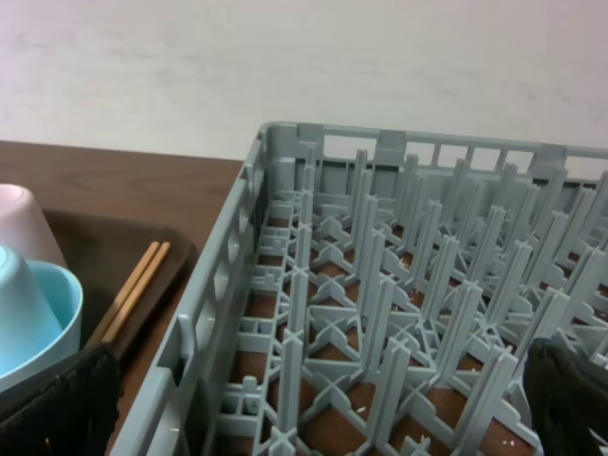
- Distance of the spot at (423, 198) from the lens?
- It's 44.3cm away.
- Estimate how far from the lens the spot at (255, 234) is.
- Its depth is about 37.7cm.
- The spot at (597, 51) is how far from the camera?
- Roughly 49.4cm from the viewpoint.
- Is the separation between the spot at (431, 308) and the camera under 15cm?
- No.
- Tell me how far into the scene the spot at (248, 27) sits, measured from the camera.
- 51.7cm from the camera.
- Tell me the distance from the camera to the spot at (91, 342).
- Looks like 30.5cm.
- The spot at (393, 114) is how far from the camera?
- Depth: 55.8cm.
